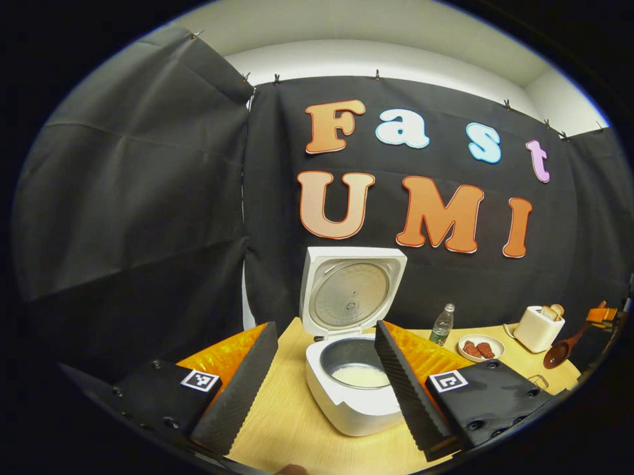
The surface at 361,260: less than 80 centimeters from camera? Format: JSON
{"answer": true}
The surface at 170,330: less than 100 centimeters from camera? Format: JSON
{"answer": true}
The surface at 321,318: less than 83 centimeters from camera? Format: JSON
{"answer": true}
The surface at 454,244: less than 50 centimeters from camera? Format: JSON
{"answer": false}
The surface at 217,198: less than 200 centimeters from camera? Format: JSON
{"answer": true}
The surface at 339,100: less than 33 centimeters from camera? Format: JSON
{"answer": false}
